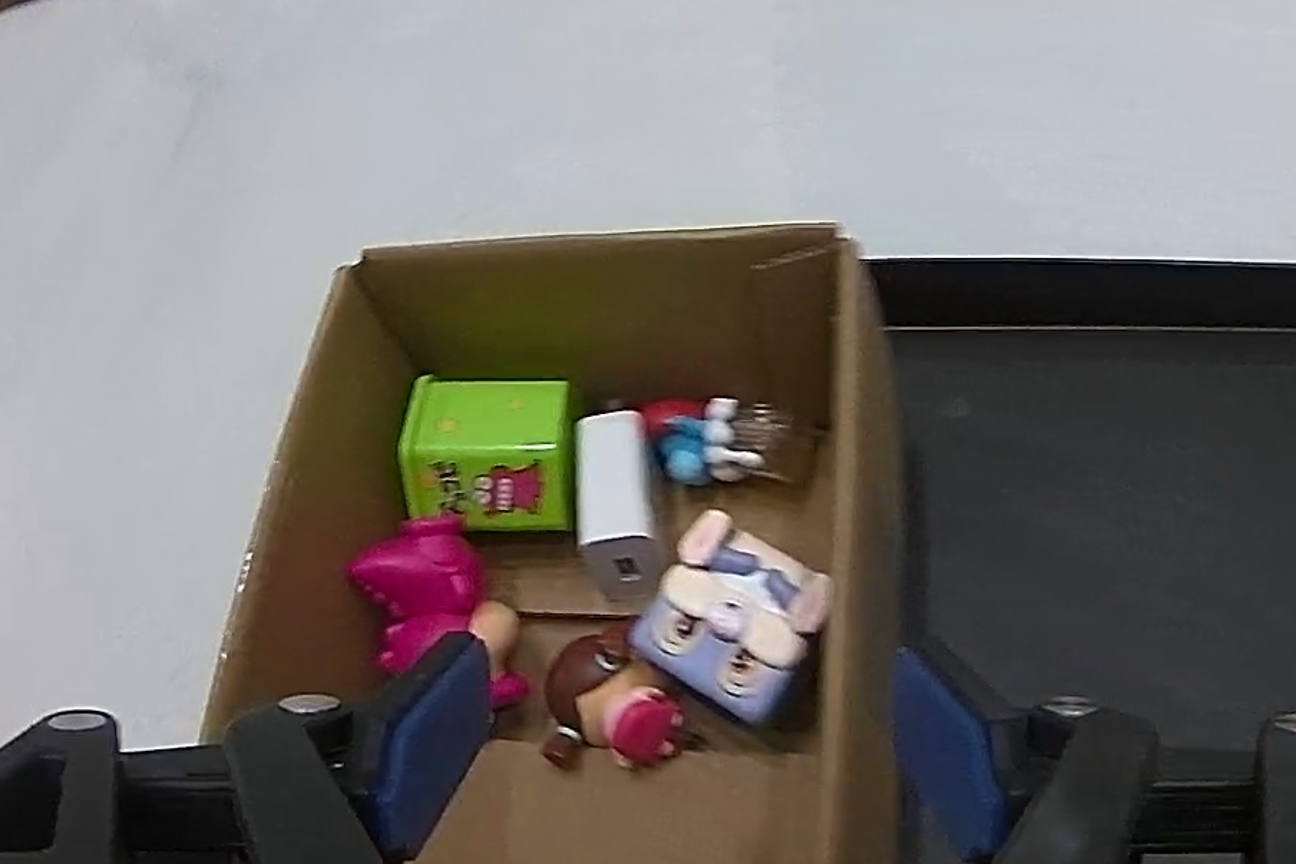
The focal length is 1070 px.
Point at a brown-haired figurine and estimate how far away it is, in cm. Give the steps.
Position in the image: (605, 698)
Opposite edges: (613, 755), (616, 623)
Span in the image = √((616 - 613)² + (755 - 623)²) = 132 px
Real span ≈ 3.8 cm
Distance = focal length × real span / span in the image = 1070 × 3.8 / 132 = 30.8 cm
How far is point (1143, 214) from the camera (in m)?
0.39
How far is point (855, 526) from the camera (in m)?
0.24
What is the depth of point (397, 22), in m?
0.58
